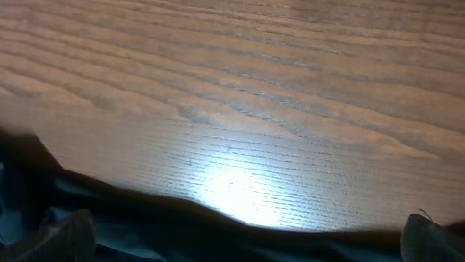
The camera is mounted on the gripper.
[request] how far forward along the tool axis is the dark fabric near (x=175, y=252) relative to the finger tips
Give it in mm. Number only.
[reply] 127
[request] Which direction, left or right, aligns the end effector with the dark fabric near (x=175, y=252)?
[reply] left
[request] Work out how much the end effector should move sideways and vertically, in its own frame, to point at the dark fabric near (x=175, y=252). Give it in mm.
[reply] left 64; down 144
